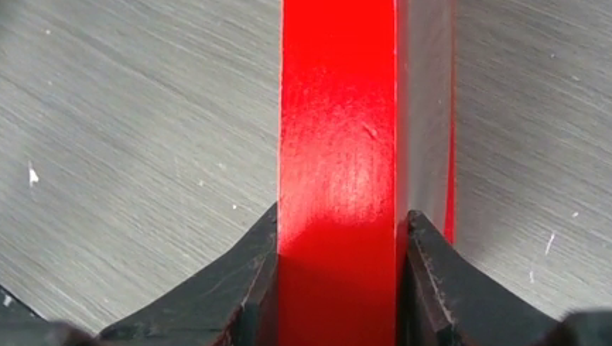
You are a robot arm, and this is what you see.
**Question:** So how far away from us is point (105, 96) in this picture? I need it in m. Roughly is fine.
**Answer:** Roughly 0.53 m from the viewpoint.

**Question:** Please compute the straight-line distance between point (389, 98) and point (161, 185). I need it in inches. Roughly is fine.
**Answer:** approx 17 in

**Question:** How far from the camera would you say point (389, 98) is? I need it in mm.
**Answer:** About 105 mm.

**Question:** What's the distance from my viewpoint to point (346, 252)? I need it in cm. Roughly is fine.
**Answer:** It's roughly 11 cm from the lens.

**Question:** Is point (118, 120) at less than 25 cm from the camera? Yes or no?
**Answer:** no

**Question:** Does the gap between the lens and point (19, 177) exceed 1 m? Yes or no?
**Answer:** no

